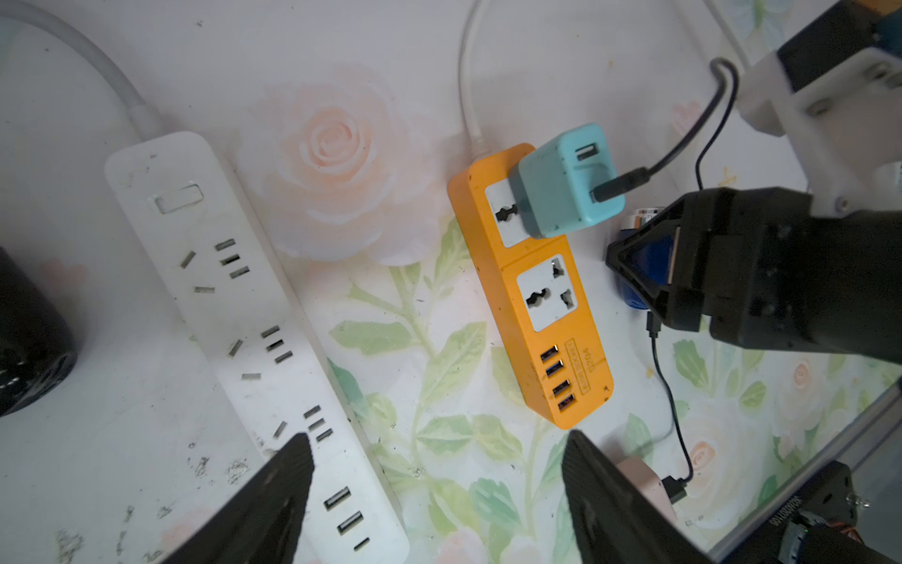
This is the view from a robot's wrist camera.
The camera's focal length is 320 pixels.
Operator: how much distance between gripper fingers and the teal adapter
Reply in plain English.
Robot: Looks like 113 millimeters.
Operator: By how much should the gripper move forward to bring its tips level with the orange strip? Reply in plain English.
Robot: 86 millimeters in the pointing direction.
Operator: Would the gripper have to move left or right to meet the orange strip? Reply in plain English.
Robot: Right, no doubt.
